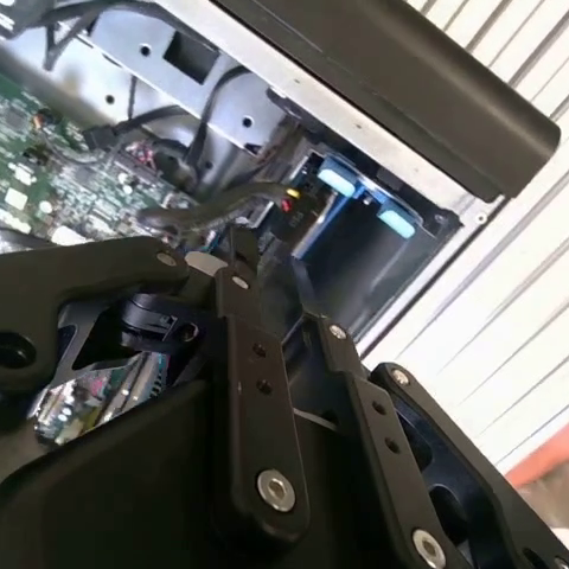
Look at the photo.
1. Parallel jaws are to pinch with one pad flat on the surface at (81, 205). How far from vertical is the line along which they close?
2 degrees
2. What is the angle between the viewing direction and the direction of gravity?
24 degrees
